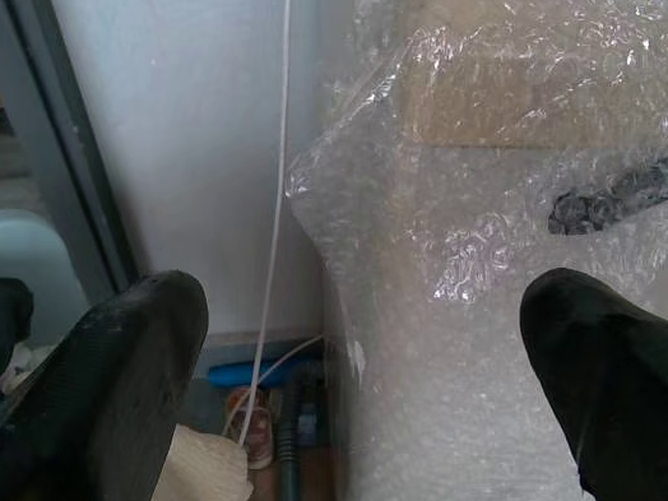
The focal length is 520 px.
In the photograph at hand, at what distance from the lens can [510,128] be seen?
196 millimetres

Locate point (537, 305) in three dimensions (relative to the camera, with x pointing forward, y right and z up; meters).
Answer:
(0.096, 0.038, -0.010)

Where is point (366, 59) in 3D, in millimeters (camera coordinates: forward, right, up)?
(190, 12, 69)

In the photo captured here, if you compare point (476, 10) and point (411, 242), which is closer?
point (476, 10)

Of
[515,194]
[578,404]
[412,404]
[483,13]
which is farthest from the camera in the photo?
[412,404]

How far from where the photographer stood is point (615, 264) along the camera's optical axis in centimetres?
22.6

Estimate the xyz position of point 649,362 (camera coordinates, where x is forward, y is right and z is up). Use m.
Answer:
(0.066, 0.040, -0.014)

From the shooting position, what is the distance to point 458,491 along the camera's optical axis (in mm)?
301

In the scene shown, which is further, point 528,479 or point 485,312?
point 528,479

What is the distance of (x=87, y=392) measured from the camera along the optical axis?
2.36 inches

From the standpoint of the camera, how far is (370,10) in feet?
0.61

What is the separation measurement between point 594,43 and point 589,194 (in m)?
0.06

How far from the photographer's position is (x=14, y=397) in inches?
2.39

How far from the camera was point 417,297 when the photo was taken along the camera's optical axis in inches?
9.27

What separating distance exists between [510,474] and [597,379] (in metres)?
0.25

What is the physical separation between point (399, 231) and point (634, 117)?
9.8 centimetres

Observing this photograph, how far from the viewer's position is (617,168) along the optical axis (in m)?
0.20

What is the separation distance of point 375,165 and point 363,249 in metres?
0.04

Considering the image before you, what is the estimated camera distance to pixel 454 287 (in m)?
0.23

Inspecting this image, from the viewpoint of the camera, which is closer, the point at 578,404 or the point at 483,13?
the point at 578,404

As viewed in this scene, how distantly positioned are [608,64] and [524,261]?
8.2 centimetres

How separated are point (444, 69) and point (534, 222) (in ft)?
0.24

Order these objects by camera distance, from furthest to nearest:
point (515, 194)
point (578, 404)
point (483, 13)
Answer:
point (515, 194) > point (483, 13) > point (578, 404)
